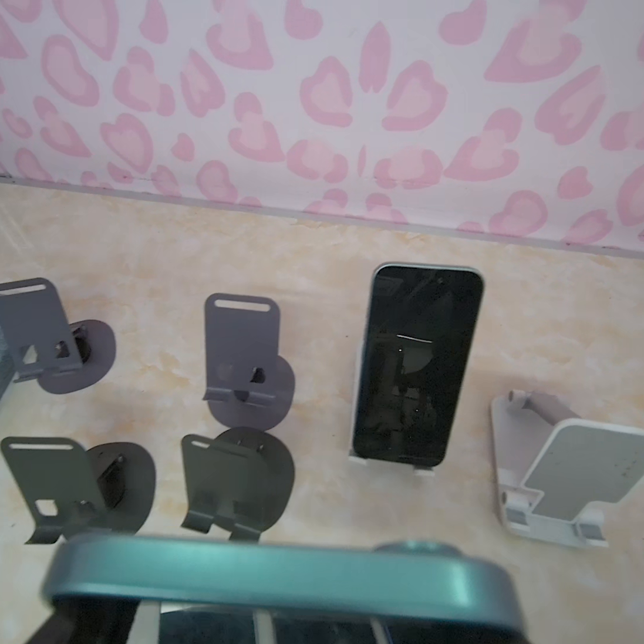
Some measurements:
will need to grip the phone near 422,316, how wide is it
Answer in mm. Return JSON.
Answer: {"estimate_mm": 70}
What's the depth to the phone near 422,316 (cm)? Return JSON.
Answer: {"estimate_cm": 26.4}
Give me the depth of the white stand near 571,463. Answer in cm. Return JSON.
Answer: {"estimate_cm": 25.6}
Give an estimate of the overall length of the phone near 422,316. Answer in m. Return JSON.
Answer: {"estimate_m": 0.144}
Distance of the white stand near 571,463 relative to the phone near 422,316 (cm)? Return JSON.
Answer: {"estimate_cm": 12.9}
